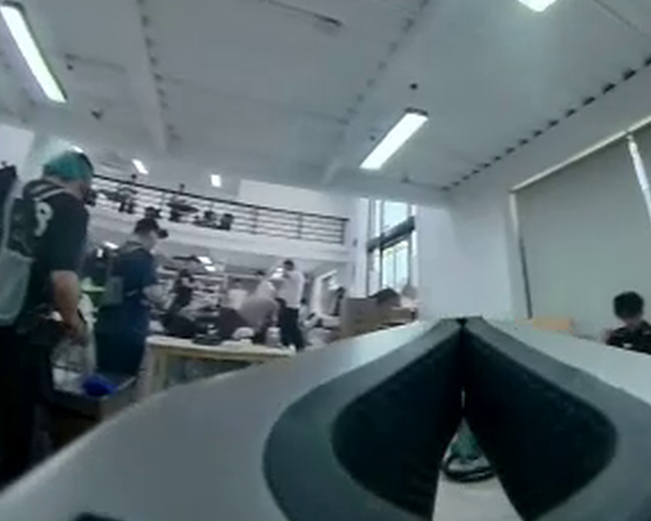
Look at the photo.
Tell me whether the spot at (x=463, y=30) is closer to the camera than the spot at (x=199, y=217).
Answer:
Yes.
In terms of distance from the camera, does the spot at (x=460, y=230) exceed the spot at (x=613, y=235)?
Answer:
Yes.
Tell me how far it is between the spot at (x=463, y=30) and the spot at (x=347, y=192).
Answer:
2.81m.
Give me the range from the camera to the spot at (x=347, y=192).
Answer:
4.47m.
